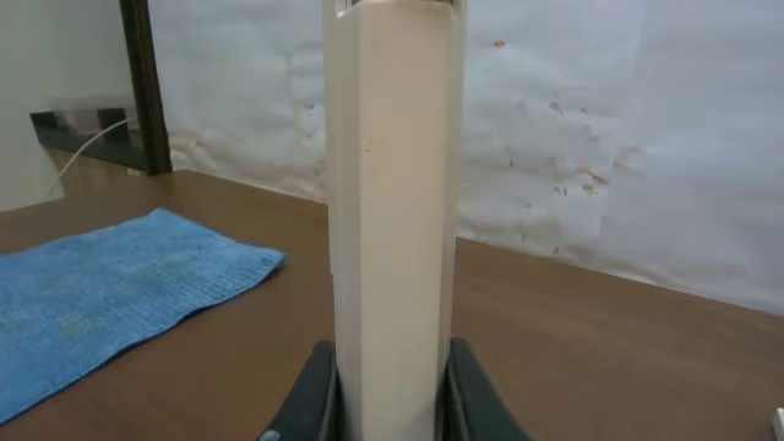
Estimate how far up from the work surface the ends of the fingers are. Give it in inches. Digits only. 6.6
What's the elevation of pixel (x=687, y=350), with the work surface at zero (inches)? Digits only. 0.0
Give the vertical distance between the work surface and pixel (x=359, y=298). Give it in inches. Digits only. 7.7
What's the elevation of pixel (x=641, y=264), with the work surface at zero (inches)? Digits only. 0.7
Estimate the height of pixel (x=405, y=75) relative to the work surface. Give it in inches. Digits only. 9.1
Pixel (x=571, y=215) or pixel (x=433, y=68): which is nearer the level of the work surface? pixel (x=571, y=215)
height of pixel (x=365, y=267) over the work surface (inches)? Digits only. 7.9
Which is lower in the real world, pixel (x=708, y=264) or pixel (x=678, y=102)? pixel (x=708, y=264)
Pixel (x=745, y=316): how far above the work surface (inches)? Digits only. 0.0
